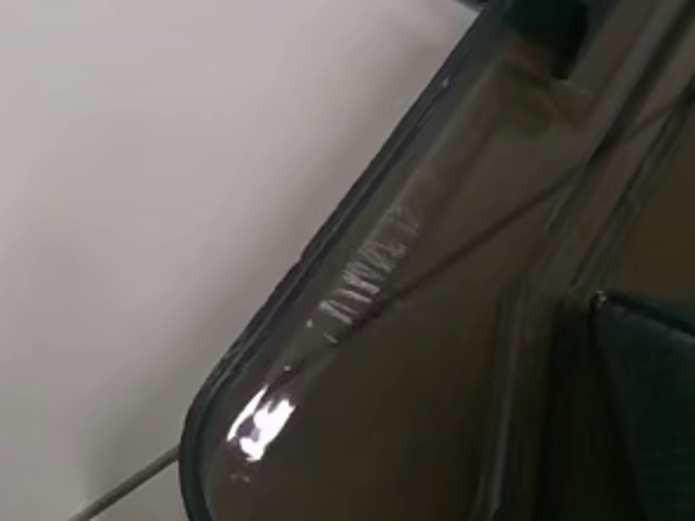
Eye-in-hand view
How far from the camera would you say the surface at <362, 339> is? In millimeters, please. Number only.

103

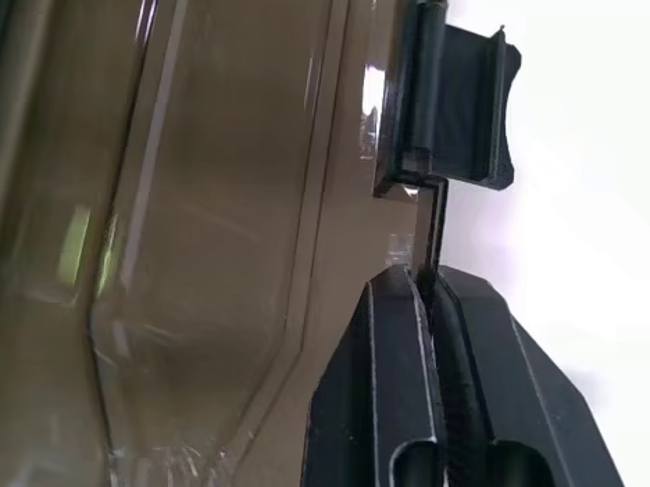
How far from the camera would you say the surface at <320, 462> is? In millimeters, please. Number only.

59

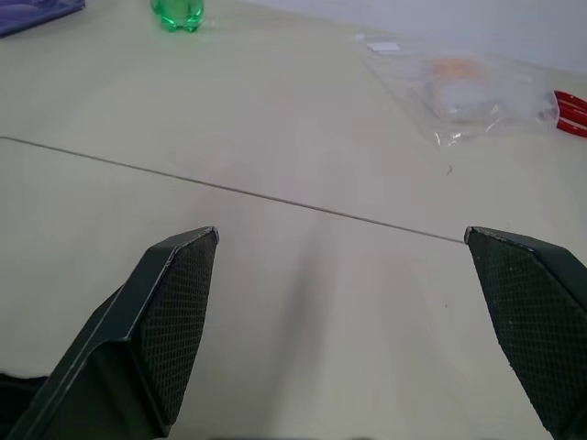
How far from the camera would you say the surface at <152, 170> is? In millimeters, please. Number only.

254

